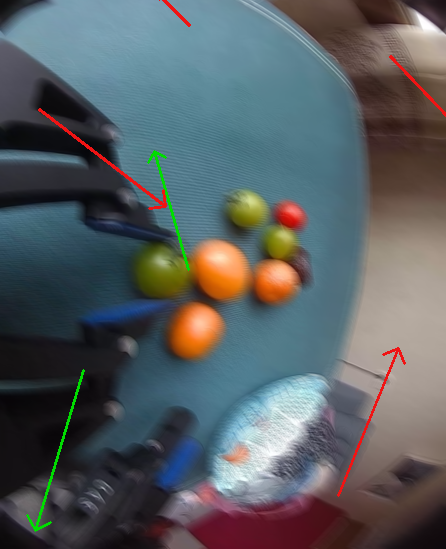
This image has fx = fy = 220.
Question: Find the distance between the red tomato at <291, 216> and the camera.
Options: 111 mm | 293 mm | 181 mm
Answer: 181 mm

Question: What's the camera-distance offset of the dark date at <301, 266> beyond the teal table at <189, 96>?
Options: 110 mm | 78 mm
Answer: 78 mm

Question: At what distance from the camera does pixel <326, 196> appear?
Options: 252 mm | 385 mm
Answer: 252 mm

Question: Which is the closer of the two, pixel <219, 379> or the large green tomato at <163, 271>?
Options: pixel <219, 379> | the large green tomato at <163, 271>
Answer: the large green tomato at <163, 271>

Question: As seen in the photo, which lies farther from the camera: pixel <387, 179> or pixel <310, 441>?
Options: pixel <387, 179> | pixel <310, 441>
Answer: pixel <310, 441>

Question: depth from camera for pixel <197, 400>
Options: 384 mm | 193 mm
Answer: 193 mm

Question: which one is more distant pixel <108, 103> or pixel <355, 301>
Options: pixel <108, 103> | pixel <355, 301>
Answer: pixel <355, 301>

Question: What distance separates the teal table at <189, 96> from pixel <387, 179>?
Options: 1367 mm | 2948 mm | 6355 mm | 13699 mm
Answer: 1367 mm

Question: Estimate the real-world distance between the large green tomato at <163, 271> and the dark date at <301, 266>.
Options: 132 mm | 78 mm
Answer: 132 mm

